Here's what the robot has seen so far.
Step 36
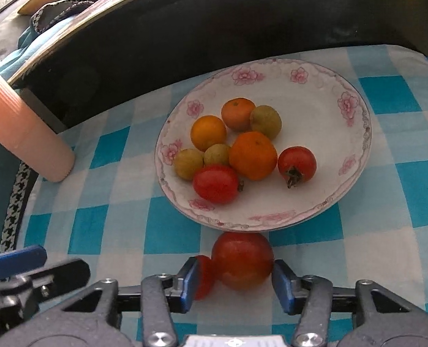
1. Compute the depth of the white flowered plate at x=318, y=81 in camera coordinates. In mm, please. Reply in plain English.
Looks like 216 mm.
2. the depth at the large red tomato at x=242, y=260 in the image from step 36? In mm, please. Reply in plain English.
Roughly 147 mm.
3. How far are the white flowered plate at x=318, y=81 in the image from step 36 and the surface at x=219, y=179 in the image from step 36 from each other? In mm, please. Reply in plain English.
I get 136 mm.
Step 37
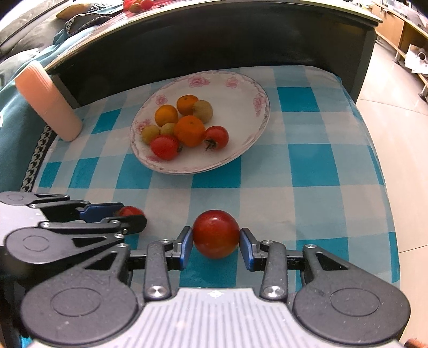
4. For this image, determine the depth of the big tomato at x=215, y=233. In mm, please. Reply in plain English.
That's 136 mm.
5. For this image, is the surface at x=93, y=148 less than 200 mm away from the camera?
no
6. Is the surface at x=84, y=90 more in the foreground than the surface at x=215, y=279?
no
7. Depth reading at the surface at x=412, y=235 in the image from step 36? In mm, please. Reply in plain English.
It's about 138 mm away.
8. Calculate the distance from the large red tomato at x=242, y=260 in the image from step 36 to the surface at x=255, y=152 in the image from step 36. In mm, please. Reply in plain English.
My estimate is 78 mm.
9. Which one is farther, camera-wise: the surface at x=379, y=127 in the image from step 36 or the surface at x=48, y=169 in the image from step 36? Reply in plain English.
I'd go with the surface at x=48, y=169 in the image from step 36.
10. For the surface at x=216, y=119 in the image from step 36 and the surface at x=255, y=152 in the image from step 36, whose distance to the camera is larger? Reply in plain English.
The surface at x=216, y=119 in the image from step 36 is the more distant one.
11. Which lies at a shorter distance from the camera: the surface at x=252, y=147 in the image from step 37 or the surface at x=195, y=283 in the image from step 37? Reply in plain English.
The surface at x=195, y=283 in the image from step 37 is closer to the camera.
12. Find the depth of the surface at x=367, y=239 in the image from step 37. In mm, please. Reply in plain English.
156 mm.
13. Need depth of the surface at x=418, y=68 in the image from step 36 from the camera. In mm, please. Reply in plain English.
The surface at x=418, y=68 in the image from step 36 sits about 208 mm away.
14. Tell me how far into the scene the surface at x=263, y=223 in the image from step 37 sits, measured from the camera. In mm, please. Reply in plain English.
It's about 192 mm away.
